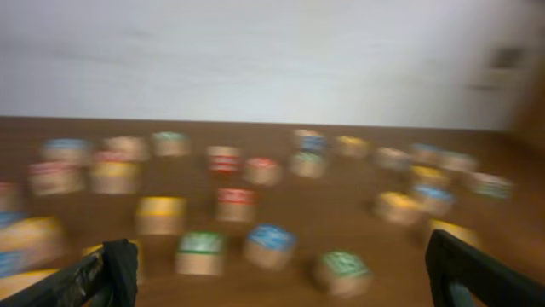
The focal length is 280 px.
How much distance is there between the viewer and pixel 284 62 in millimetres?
607

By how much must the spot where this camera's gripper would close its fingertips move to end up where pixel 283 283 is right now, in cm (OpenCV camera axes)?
(1.3, 10.2, 19.4)

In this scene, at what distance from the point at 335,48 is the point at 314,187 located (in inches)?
13.66

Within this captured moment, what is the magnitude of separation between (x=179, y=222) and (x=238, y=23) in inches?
15.58

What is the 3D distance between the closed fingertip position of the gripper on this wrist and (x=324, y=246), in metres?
0.272

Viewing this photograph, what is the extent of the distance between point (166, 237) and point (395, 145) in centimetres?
56.6

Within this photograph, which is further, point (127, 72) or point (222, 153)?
point (127, 72)

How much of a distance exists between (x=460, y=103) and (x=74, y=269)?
0.991 meters

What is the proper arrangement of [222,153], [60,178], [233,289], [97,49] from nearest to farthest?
[233,289], [60,178], [222,153], [97,49]

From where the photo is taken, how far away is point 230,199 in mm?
349

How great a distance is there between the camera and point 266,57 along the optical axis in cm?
58.9

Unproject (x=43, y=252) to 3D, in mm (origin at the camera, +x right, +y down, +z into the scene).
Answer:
(-224, 96, 267)

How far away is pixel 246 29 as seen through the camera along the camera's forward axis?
550 millimetres

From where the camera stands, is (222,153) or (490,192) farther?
(490,192)

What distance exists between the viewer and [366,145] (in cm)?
64.8

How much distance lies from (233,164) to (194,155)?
0.272 ft

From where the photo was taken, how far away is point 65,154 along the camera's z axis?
1.297 feet

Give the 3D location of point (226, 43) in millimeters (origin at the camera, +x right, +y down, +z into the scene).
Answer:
(-92, -222, 552)

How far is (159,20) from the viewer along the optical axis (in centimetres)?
49.8

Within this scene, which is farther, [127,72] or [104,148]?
[127,72]

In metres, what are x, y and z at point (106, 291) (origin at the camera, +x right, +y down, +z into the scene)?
(-0.048, 0.040, 0.079)

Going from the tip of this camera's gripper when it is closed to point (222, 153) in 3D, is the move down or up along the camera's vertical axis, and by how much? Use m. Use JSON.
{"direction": "up", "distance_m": 0.034}

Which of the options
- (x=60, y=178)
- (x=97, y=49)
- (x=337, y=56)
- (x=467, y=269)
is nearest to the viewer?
(x=467, y=269)

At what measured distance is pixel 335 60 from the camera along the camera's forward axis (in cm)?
64.0

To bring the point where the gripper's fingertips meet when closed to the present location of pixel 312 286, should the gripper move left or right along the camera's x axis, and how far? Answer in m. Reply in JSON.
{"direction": "right", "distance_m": 0.043}

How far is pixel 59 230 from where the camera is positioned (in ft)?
0.998

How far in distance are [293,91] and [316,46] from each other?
11.0cm
